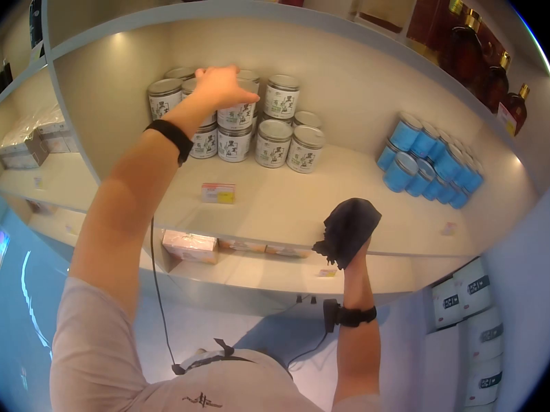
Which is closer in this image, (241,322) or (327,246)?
(327,246)

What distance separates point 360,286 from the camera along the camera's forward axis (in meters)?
0.36

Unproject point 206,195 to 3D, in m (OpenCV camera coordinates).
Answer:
(-0.145, -0.022, 0.431)

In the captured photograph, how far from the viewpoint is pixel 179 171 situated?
0.48 metres

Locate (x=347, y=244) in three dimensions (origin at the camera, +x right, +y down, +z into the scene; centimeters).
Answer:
(13.0, 6.8, 36.0)

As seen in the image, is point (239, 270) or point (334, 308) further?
point (239, 270)

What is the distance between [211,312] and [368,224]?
119.7cm

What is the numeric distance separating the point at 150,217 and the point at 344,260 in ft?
1.05

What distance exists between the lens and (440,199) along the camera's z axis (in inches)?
22.94

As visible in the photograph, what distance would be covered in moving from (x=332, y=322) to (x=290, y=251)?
0.39m

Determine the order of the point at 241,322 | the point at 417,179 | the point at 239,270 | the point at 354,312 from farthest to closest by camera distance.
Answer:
the point at 241,322, the point at 239,270, the point at 417,179, the point at 354,312

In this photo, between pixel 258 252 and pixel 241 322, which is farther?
pixel 241 322

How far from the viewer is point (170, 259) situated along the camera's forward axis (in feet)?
2.21

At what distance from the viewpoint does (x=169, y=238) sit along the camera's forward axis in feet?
1.97

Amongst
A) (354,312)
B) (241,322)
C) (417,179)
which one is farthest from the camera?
(241,322)

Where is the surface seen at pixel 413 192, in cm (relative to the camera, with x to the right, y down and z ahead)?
(44.7, -4.8, 57.7)

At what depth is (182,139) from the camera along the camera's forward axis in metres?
0.26

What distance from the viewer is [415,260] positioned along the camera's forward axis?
2.730 feet

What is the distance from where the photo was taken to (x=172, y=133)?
253 mm

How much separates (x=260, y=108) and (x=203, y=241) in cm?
42.4

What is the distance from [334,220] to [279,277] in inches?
17.49

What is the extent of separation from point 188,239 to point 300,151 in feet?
1.38

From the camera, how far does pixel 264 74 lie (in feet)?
1.55
